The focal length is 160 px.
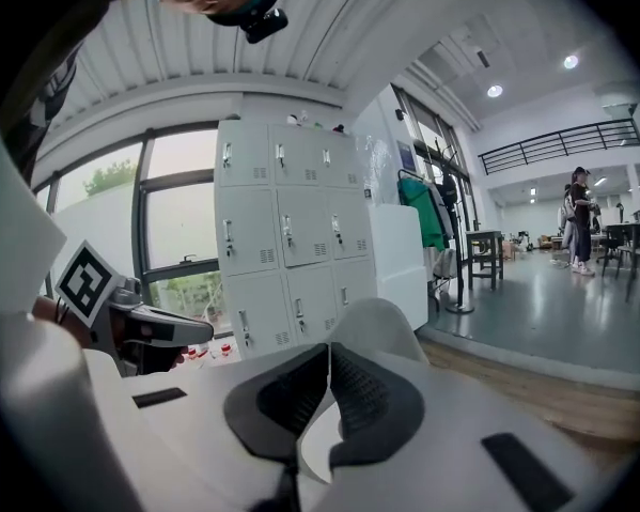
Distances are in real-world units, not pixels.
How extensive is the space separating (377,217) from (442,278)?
1726mm

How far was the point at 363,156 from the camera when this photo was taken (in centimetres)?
109.6

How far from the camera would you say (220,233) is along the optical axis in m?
0.725

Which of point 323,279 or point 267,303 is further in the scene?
point 323,279

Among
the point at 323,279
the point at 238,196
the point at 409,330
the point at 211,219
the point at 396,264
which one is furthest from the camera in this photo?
the point at 211,219

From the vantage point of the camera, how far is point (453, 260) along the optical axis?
1841 mm

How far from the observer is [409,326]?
49.7 cm

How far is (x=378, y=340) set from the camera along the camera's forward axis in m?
0.570

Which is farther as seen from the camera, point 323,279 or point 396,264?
point 396,264

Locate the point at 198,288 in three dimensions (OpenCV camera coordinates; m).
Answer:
(-1.127, 0.285, 1.290)

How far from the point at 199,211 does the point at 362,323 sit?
1601 millimetres

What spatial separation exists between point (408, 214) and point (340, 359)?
4.272 ft

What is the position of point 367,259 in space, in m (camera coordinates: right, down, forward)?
(0.311, 0.020, 1.040)

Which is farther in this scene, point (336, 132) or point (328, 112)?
point (328, 112)

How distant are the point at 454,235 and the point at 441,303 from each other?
2.545ft

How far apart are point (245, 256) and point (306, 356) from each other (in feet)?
2.542

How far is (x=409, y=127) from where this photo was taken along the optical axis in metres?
2.498

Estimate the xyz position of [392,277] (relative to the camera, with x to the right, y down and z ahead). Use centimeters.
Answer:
(48.9, 14.3, 102.1)

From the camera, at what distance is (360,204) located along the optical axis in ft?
3.398

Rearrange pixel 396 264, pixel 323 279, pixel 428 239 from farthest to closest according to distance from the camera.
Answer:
pixel 428 239 → pixel 396 264 → pixel 323 279

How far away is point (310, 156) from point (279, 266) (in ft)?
2.259

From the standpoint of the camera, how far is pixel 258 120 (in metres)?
0.845

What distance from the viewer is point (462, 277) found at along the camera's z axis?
1.248m
